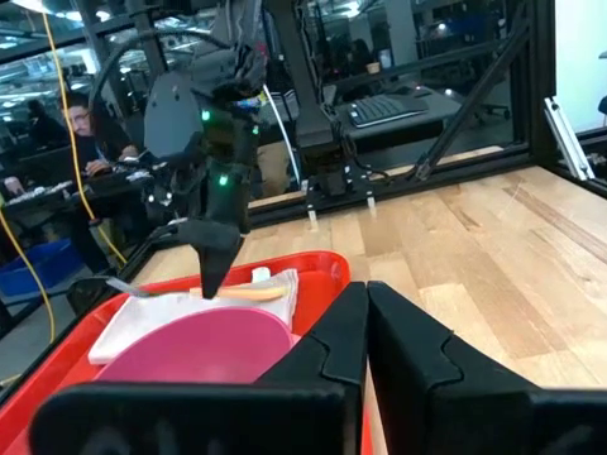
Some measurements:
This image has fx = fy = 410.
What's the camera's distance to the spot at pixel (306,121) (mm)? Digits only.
681
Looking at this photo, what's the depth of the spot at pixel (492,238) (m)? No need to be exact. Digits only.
0.52
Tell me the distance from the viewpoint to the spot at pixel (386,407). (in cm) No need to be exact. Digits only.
8
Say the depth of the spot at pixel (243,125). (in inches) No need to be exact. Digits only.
17
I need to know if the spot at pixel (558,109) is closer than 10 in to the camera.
no
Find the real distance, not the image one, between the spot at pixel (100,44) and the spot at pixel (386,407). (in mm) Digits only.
4175
